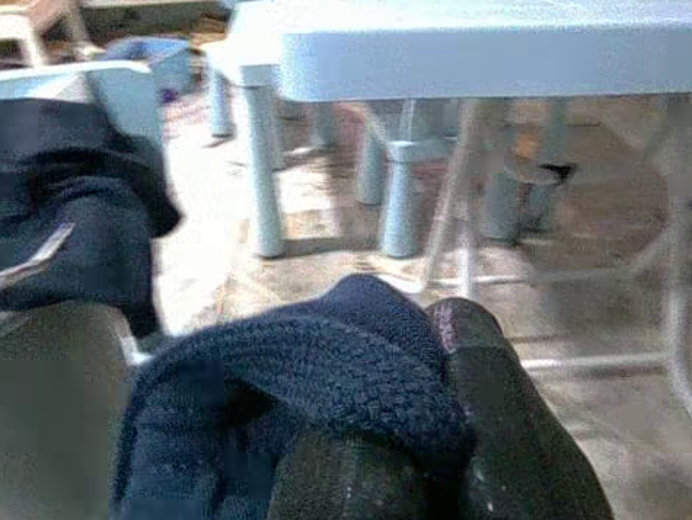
Q: How far apart are point x=265, y=96 and point x=545, y=22 in real space, point to point? Reply in plain English.
A: approx 95.7 centimeters
Q: How far apart are point x=570, y=444 and point x=6, y=201 in real space, point to point? Reply in plain English.
A: approx 53.5 centimeters
Q: How far apart are point x=8, y=194 and point x=144, y=104 in real space, point to point? Reply in plain English.
A: approx 18.2 centimeters
Q: How far away from the viewer does point x=144, y=104 sit? Reply in plain English.
A: It's roughly 62.5 centimeters from the lens.
Q: Guess how far point x=265, y=96 is from the lens. Reply in plain English.
A: It's roughly 120.3 centimeters from the lens.
Q: Identify whichever of point x=158, y=370 and point x=8, y=194 lies farther from the camera. Reply in plain English.
A: Point x=8, y=194 sits farther back.
Q: What's farther from the viewpoint: point x=6, y=201 or point x=570, y=444? Reply in plain English.
A: Point x=6, y=201 is the farther one.
Q: Distance of point x=545, y=22 from the lens? Reply in plain English.
A: 30.5 centimeters or so.
